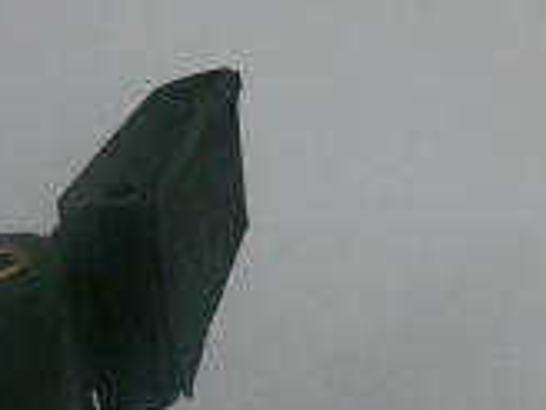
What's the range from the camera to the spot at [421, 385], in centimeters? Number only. 19.4
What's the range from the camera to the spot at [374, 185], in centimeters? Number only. 24.3
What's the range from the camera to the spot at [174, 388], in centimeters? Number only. 8.7
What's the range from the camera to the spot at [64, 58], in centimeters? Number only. 28.9
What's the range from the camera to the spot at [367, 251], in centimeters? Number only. 22.4
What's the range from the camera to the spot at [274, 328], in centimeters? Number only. 20.7
